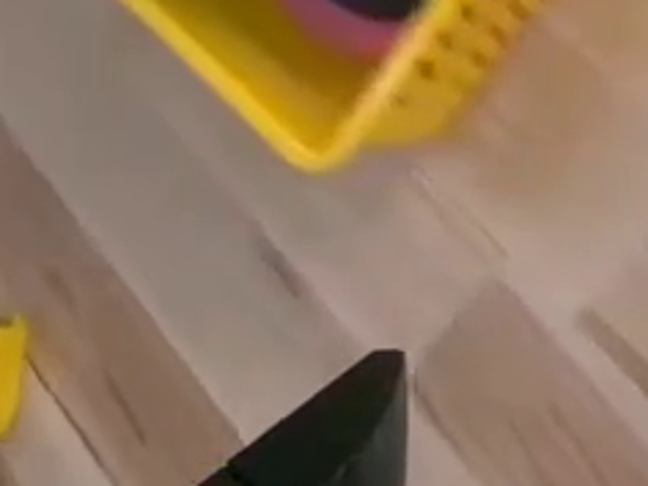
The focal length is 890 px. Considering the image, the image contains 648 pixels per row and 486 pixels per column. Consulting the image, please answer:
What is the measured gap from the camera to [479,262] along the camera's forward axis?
21.1cm

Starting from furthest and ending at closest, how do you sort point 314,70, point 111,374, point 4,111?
point 4,111, point 111,374, point 314,70

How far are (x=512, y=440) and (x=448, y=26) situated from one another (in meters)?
0.10

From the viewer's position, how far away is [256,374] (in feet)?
0.80

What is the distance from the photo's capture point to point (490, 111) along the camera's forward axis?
0.21m

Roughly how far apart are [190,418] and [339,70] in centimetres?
10.6

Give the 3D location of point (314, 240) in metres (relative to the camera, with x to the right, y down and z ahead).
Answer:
(-0.002, -0.001, 0.237)

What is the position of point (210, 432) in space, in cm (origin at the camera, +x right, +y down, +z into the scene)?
(-3.0, 5.2, 25.1)

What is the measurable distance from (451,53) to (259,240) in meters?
0.09

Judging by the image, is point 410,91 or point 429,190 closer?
point 410,91

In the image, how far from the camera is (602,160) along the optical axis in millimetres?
196

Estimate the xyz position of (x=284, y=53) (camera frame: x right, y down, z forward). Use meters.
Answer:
(-0.009, -0.044, 0.213)

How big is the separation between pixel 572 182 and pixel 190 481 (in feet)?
0.44

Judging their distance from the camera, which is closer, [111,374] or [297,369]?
[297,369]

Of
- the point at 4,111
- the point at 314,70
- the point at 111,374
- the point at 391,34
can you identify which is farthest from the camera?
the point at 4,111

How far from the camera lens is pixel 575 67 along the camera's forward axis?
0.661 ft

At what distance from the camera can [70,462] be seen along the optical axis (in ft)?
0.91

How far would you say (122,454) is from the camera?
268 millimetres

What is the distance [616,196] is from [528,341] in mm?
39

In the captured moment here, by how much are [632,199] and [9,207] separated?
199 millimetres

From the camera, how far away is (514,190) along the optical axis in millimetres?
208

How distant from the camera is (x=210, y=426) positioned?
9.90 inches
